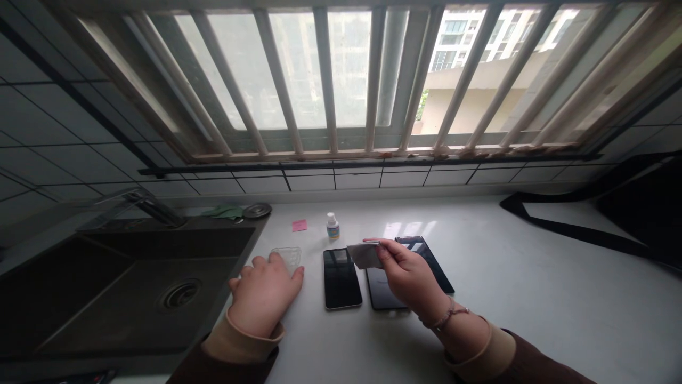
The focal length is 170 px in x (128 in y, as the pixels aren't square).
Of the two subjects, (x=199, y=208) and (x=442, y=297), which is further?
(x=199, y=208)

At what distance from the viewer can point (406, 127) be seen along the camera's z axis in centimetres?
44.9

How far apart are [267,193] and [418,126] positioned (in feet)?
9.019

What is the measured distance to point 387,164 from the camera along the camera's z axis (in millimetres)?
511

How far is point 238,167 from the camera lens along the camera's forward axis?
19.50 inches

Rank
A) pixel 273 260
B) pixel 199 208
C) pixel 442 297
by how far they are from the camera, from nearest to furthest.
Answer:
pixel 442 297, pixel 273 260, pixel 199 208

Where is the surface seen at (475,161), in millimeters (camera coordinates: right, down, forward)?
(394, -129, 519)

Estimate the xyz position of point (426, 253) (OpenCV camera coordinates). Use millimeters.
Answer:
(191, 191, 403)

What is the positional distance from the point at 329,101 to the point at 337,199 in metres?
0.369

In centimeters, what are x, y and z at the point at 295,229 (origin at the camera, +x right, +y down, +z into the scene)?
(-14.2, 13.9, 48.5)

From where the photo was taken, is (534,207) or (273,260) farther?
(534,207)

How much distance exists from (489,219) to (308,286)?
0.554 metres

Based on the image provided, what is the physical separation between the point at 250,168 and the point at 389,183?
1.416ft

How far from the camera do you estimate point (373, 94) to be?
1.247ft

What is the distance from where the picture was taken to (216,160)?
0.475 m

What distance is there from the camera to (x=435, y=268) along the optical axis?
0.364 m

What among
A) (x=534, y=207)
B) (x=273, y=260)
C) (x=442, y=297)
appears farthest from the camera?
(x=534, y=207)

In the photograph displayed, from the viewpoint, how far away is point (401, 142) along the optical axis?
19.04 inches

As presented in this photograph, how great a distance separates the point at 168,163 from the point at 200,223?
241 millimetres

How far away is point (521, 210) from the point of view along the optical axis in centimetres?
52.3

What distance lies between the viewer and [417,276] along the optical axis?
25.0 cm

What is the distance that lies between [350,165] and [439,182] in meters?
0.316
